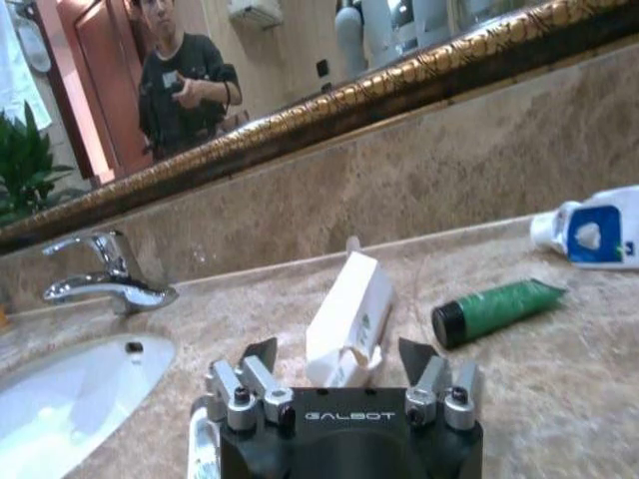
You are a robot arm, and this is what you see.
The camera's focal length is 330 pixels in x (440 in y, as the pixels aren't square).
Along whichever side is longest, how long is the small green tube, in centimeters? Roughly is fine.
Around 9 centimeters, longest side.
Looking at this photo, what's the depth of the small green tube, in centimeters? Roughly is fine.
It's about 25 centimeters away.
